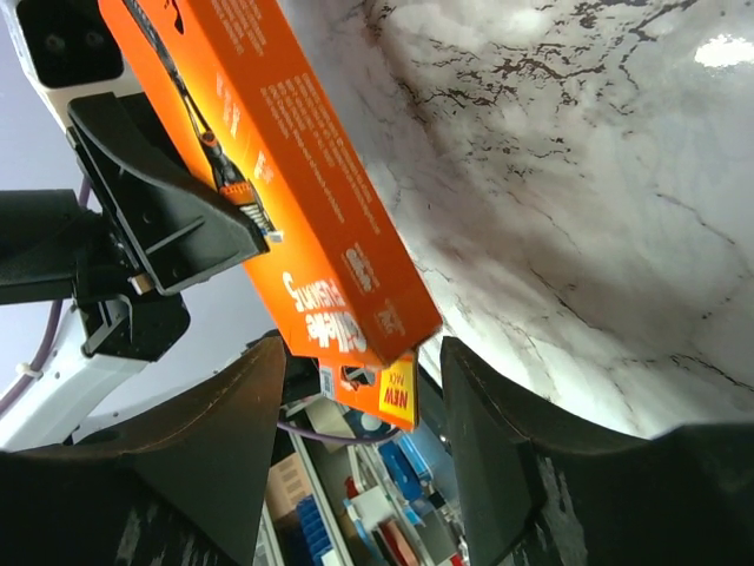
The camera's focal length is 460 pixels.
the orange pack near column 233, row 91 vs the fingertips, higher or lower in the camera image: Higher
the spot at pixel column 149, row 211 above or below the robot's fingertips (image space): Above
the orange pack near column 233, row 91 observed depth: 119 millimeters
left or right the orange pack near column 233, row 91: Left
